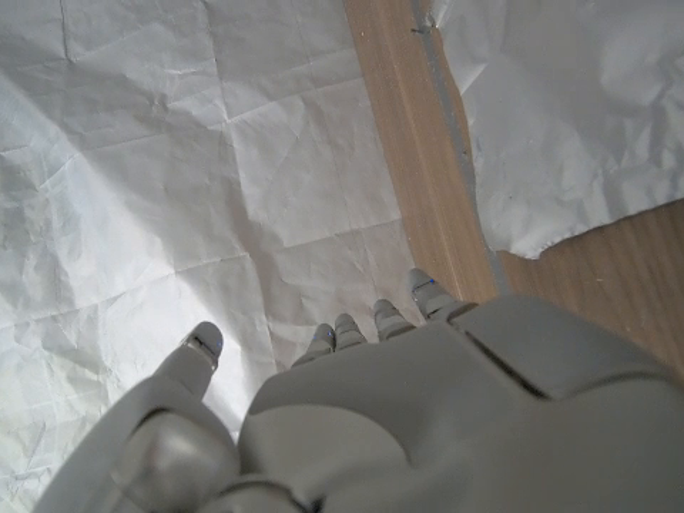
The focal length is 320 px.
Question: i need the depth for the point at column 623, row 200
(Unit: cm) Roughly is fine. Don't use digits.
Answer: Fourteen centimetres

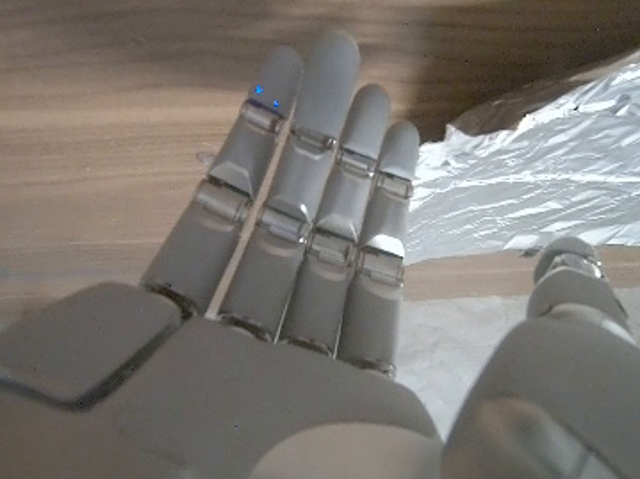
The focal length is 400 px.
Question: i need the depth for the point at column 65, row 168
(Unit: cm) Roughly is fine. Don't use digits.
Answer: Twenty-five centimetres

